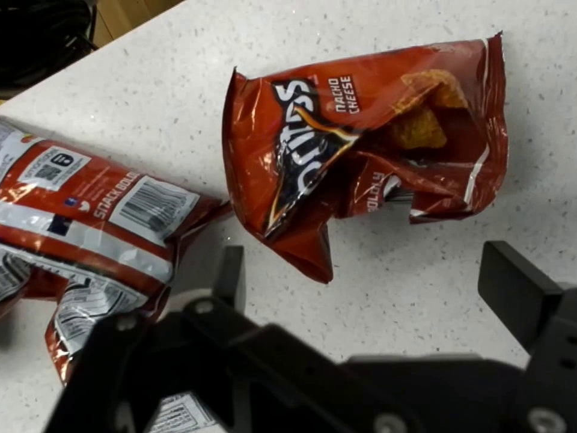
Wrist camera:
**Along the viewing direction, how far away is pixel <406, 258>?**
Its depth is about 10.5in.

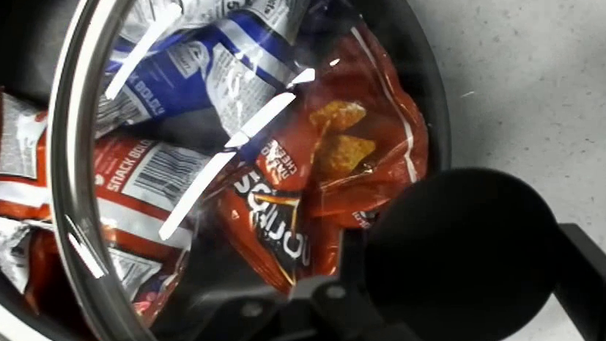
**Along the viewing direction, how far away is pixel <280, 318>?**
Its depth is about 4.7in.

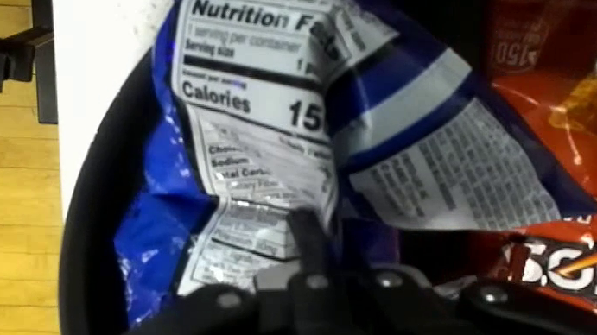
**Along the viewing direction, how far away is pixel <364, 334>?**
Its depth is about 4.1in.

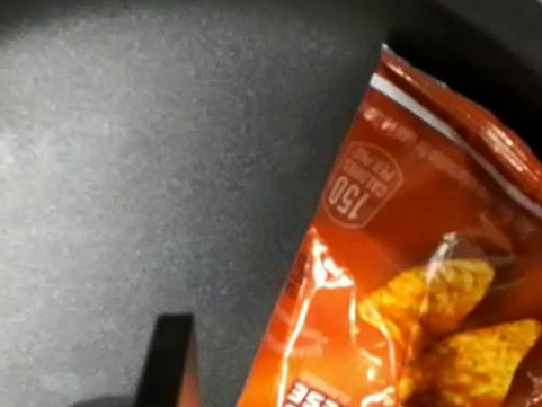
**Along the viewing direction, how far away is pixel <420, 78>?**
Its depth is about 7.2in.

